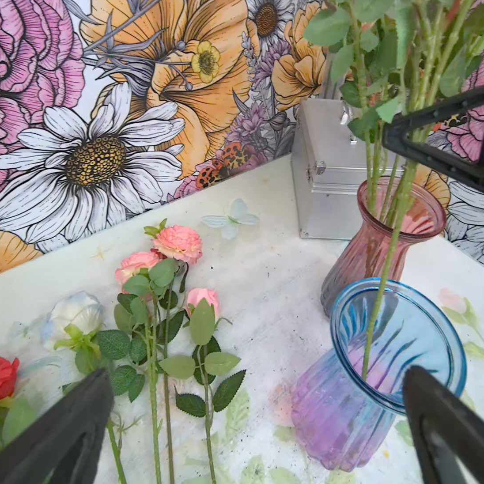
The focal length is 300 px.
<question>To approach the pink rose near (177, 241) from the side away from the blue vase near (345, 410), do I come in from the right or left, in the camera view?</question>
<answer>left</answer>
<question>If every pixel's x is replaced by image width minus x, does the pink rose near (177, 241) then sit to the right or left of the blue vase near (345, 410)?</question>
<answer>right</answer>
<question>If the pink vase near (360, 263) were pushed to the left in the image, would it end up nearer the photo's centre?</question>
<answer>yes</answer>
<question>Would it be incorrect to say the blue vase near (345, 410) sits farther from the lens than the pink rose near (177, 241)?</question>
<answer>yes</answer>
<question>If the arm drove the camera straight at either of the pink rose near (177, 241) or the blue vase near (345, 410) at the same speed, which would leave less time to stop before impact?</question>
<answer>the blue vase</answer>
